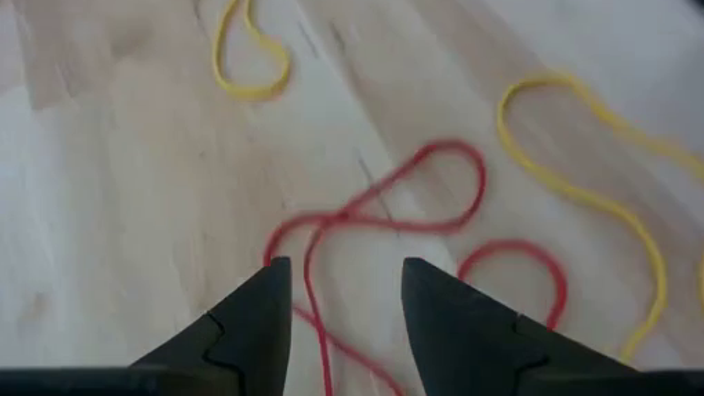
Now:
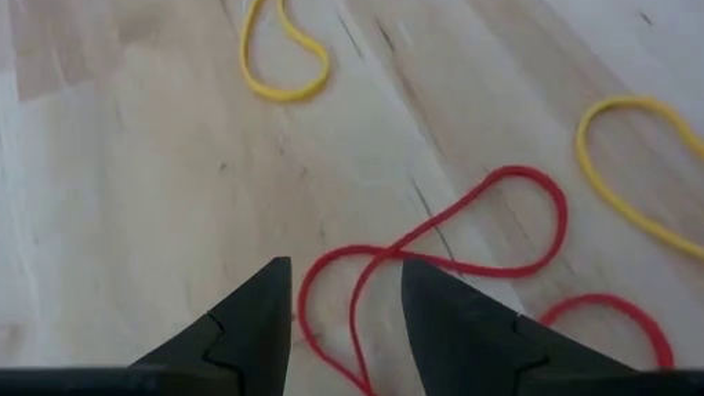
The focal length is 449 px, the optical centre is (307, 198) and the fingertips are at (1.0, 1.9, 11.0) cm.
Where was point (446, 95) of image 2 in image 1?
[388, 84]
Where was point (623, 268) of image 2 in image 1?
[531, 216]
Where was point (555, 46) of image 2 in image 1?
[483, 34]
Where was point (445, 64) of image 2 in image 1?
[388, 57]
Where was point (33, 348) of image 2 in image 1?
[56, 313]
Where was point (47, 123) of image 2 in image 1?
[56, 129]
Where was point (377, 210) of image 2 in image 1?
[330, 183]
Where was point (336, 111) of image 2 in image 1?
[295, 103]
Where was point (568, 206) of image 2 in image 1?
[486, 168]
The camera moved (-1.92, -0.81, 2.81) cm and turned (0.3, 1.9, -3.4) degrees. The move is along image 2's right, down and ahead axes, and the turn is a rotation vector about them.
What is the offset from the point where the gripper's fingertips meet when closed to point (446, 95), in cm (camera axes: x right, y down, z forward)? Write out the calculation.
In image 1: (388, 84)
Lens distortion: small
Corrected for the turn = (388, 84) rotated by (-0.3, -1.9, 3.4) degrees = (379, 92)
Disparity in x = 379 - 446 = -67 px
Pixels from centre = 379 - 307 = 72 px
Depth = (focal length * move right - pixels from centre * move ahead) / disparity = (449 * (-1.92) - 72 * 2.81) / (-67) = (-862.08 - 202.32) / (-67) = -1064.4 / (-67) = 15.9 cm
Right of the camera = (x - centre x) * depth / focal length = (446 - 307) * 15.9 / 449 = 4.9 cm
Down from the camera = (y - centre y) * depth / focal length = (95 - 198) * 15.9 / 449 = -3.6 cm
Offset = (right, down, depth) - fingertips = (4.9, -3.6, 15.9) - (1.0, 1.9, 11.0) = (3.9, -5.5, 4.9) cm
Between the fingers? no
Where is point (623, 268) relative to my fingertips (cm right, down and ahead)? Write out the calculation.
In image 1: (531, 216)
Lens distortion: small
Corrected for the turn = (531, 216) rotated by (-0.3, -1.9, 3.4) degrees = (511, 231)
Disparity in x = 511 - 623 = -112 px
Pixels from centre = 511 - 307 = 204 px
Depth = (focal length * move right - pixels from centre * move ahead) / disparity = (449 * (-1.92) - 204 * 2.81) / (-112) = (-862.08 - 573.24) / (-112) = -1435.32 / (-112) = 12.8 cm
Right of the camera = (x - centre x) * depth / focal length = (623 - 307) * 12.8 / 449 = 9.0 cm
Down from the camera = (y - centre y) * depth / focal length = (268 - 198) * 12.8 / 449 = 2.0 cm
Offset = (right, down, depth) - fingertips = (9.0, 2.0, 12.8) - (1.0, 1.9, 11.0) = (8.0, 0.1, 1.8) cm
Between the fingers? no
